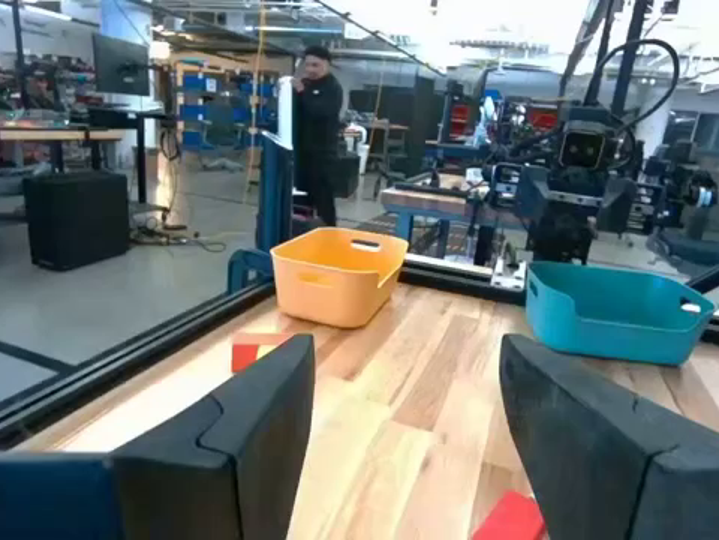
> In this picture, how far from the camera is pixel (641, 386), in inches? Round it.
About 20 inches
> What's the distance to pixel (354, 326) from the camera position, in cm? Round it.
About 60 centimeters
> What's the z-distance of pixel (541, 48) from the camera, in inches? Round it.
About 161 inches
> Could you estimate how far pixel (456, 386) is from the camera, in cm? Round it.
About 49 centimeters
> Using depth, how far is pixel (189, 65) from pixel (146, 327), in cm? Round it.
About 317 centimeters
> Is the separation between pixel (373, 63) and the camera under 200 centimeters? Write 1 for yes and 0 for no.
0
